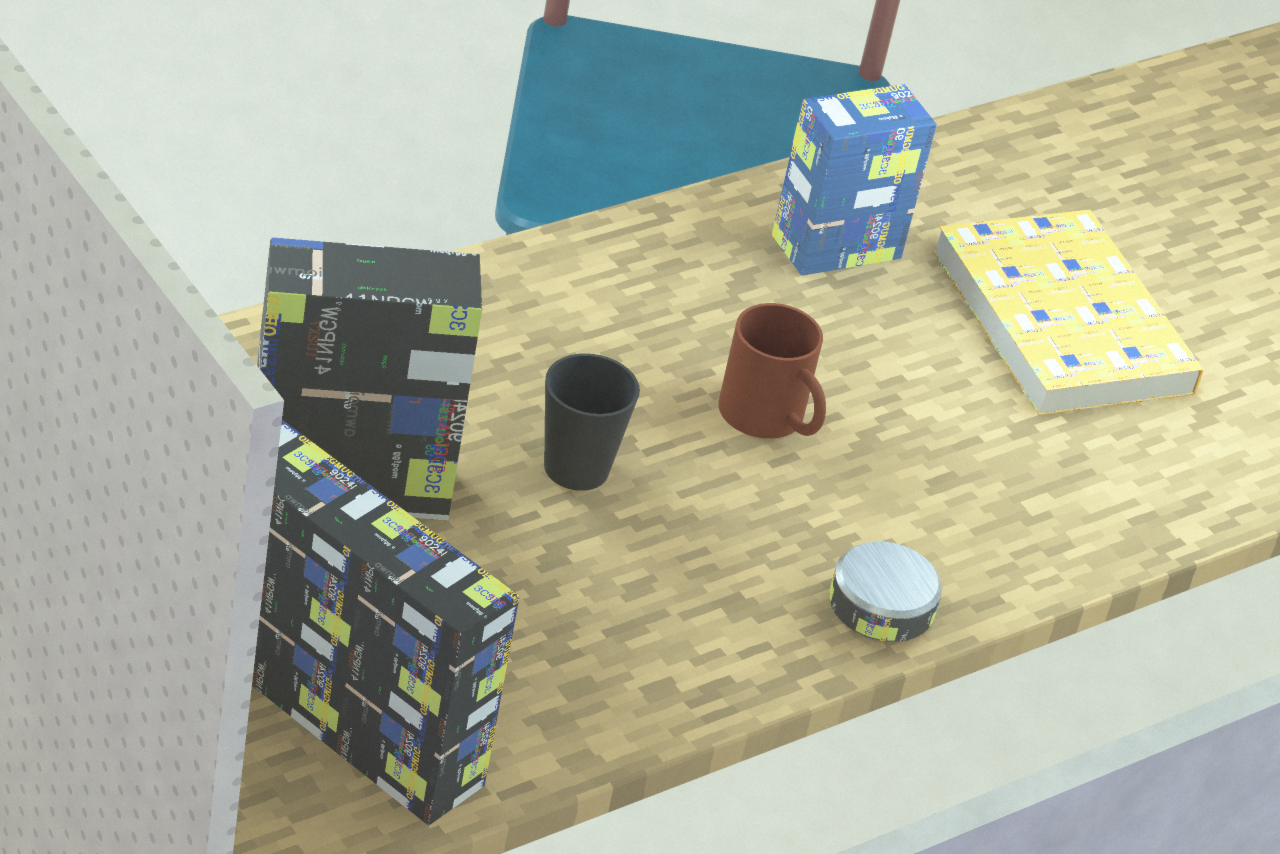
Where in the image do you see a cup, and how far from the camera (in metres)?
[586, 418], 2.610 metres

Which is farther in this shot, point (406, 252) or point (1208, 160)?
point (1208, 160)

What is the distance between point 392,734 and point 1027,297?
0.818 metres

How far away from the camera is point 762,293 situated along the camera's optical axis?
2902 millimetres

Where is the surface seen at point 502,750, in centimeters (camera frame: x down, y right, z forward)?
(23.7, -10.1, 244.9)

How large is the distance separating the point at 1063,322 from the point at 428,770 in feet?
2.676

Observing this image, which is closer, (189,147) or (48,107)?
(48,107)

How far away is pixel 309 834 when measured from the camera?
2360mm

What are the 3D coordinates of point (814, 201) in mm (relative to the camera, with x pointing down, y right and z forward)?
(-195, 151, 2882)

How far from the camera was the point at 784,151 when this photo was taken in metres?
3.829

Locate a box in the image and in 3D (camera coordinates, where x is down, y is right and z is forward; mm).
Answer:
(375, 359), at (-51, -199, 2509)

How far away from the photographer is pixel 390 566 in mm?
2295

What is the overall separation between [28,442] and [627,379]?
0.563 meters

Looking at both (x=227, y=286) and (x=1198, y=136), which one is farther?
(x=227, y=286)

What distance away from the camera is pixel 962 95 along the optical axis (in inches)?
188.50

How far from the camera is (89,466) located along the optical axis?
2.183 m

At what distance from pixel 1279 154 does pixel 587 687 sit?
1.041 metres

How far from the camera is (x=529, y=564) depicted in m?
2.602

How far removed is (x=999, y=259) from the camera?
2.944 m
